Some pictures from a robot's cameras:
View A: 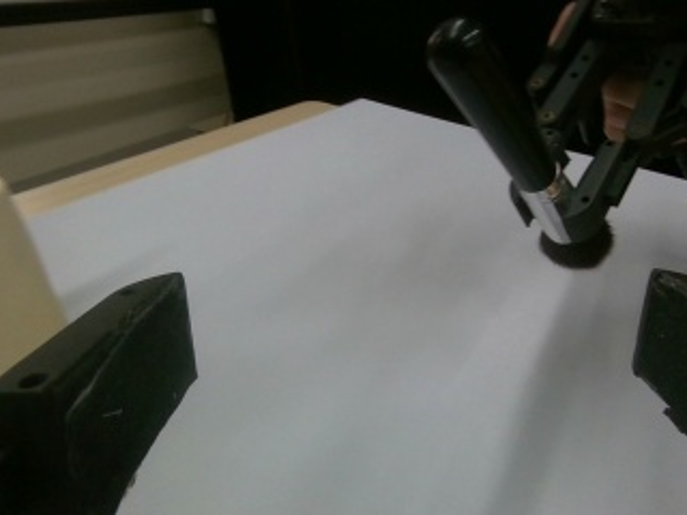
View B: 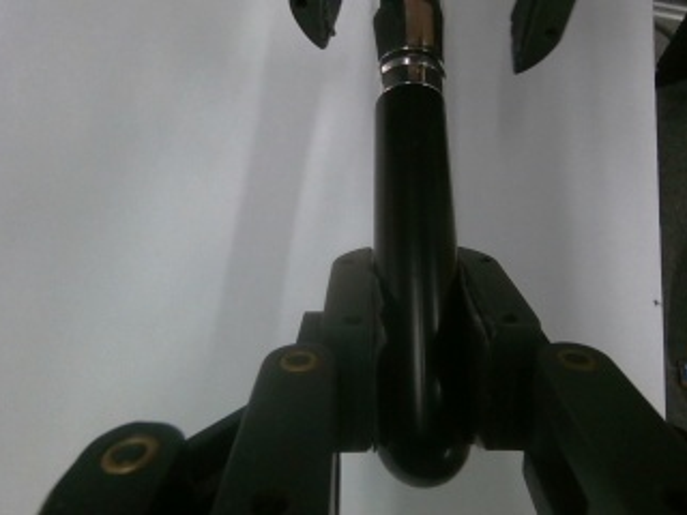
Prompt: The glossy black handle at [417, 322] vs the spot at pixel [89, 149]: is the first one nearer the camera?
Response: Yep.

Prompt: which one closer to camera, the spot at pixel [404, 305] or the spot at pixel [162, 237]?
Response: The spot at pixel [404, 305].

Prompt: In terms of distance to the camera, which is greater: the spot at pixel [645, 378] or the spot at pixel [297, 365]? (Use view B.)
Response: The spot at pixel [645, 378].

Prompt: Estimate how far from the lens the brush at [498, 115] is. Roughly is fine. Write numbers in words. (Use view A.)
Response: One hundred thirty-six millimetres.

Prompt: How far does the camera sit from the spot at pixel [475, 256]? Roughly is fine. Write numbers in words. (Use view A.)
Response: Three hundred sixty-six millimetres.

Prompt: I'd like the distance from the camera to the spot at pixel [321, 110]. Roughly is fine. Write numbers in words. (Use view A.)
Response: Seven hundred eleven millimetres.

